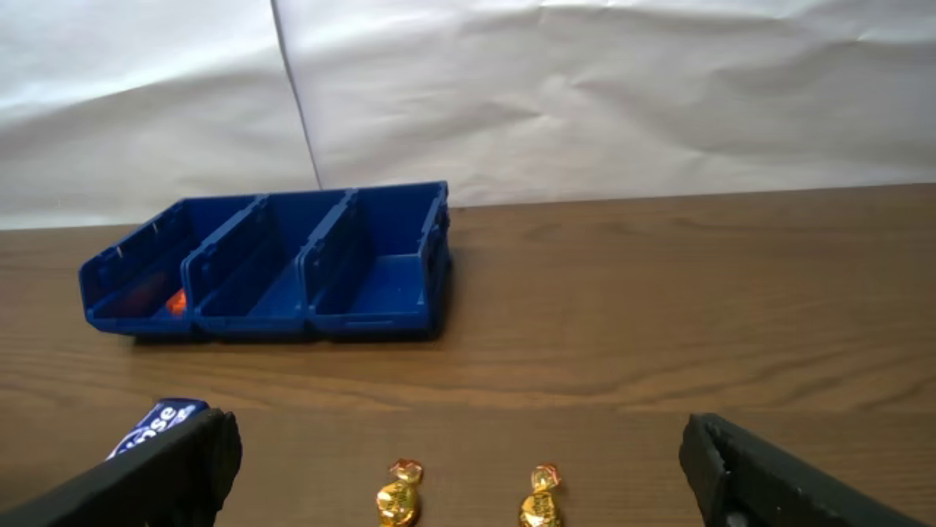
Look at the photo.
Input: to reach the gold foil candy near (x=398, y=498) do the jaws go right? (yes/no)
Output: No.
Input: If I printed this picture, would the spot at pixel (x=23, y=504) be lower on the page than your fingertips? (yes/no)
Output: Yes.
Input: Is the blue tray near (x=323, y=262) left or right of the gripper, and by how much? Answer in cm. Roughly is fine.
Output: 12 centimeters to the left.
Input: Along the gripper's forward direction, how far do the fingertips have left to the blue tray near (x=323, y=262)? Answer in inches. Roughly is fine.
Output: 11 inches.
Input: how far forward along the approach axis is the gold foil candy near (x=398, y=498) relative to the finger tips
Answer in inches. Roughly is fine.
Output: 4 inches.
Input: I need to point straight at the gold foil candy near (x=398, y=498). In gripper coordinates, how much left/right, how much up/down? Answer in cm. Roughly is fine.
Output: 4 centimeters to the left, then 16 centimeters down.
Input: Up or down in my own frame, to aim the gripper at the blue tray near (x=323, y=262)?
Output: Down.
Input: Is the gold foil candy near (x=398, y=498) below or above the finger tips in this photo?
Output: Below.
